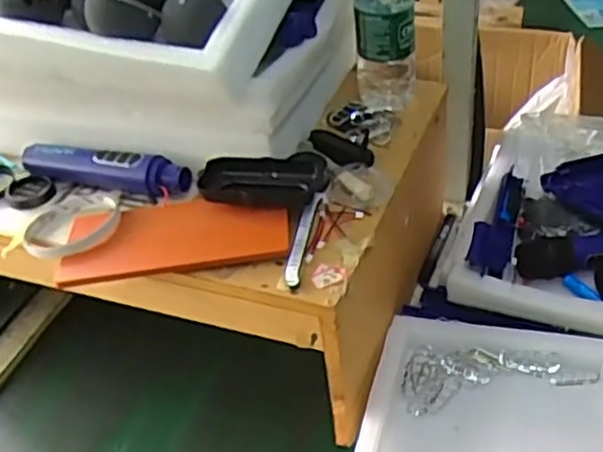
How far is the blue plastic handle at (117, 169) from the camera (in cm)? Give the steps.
Endpoints: (21, 162), (192, 180)
Real size ≈ 16.6 cm
Apparent size = sqrt((192 - 21)^2 + (180 - 162)^2) = 172 px
Focal length ≈ 710 px
Distance from the camera = focal length * real size / apparent size = 710 * 16.6 / 172 = 68.5 cm
